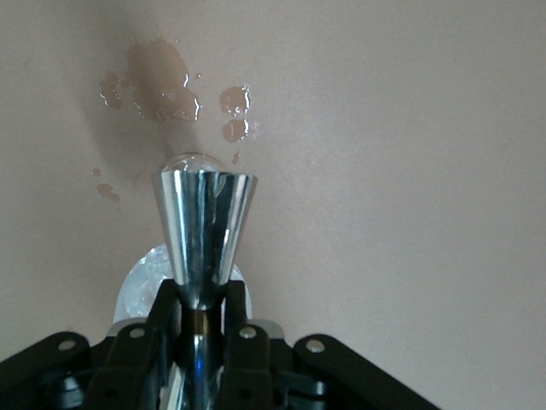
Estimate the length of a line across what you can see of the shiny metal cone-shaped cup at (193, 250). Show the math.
True size ≈ 5.1 cm
Endpoints: (184, 307), (206, 170)
Apparent size = √((206 − 184)² + (307 − 170)²) = 139 px
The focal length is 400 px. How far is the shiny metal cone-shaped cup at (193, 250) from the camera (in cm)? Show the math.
Depth = focal length × true size ÷ apparent size = 400 × 5.1 ÷ 139 = 14.7 cm
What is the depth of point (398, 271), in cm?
40.1
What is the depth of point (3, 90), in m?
0.308
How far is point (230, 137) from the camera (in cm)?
33.1
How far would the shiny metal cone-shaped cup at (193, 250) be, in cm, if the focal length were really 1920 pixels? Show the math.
Depth = focal length × true size ÷ apparent size = 1920 × 5.1 ÷ 139 = 70.4 cm
